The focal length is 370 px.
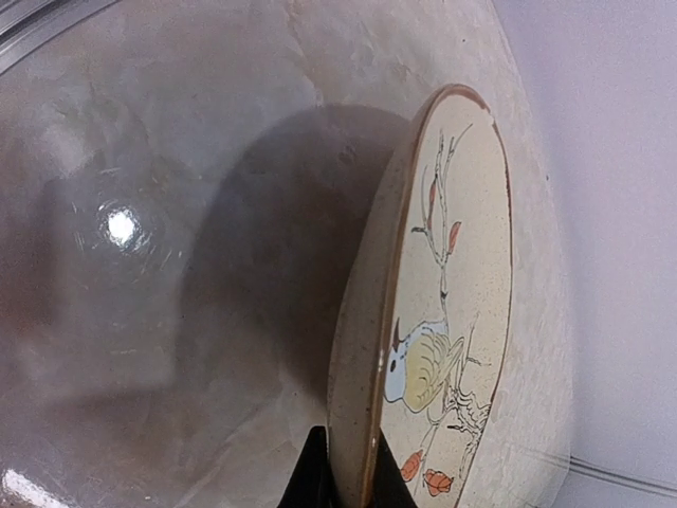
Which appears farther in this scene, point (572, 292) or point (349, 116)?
point (572, 292)

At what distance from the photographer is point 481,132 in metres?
0.154

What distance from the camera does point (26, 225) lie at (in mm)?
74

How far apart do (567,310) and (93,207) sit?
1.570 ft

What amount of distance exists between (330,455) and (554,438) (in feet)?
1.950

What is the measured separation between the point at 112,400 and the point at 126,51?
0.340ft

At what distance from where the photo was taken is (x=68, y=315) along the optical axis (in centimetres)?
8.3

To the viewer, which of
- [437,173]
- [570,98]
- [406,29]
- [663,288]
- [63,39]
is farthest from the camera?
[663,288]

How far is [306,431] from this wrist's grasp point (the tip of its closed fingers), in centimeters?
5.5

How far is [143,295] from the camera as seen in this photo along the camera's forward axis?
0.098 metres

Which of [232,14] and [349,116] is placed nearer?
[232,14]

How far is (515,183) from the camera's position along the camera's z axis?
0.845 feet

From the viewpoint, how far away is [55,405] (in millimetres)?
80

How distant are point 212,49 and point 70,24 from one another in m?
0.047

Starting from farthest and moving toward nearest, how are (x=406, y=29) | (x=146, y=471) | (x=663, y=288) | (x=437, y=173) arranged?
(x=663, y=288), (x=406, y=29), (x=437, y=173), (x=146, y=471)

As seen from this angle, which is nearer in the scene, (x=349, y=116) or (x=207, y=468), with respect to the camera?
(x=207, y=468)

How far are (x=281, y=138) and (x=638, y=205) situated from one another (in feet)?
1.195

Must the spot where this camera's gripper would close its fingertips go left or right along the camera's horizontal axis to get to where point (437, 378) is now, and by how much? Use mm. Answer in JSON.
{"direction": "right", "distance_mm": 44}

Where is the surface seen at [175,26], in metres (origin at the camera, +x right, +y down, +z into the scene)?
(-0.051, -0.071, 0.094)

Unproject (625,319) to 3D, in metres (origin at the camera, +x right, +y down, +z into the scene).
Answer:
(0.384, 0.086, 0.394)

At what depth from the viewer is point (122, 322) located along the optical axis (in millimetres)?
94

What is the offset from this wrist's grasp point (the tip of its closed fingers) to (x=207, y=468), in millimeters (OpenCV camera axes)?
(-49, 26, 20)

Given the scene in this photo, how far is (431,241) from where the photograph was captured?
0.143 meters

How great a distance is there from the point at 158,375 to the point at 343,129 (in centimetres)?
11.2

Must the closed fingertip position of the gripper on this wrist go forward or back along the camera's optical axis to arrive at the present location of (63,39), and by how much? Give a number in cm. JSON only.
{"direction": "back", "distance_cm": 2.2}

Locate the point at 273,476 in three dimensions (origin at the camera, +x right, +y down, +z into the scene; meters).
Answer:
(-0.027, 0.091, 0.133)

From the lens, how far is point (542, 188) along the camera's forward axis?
0.982ft
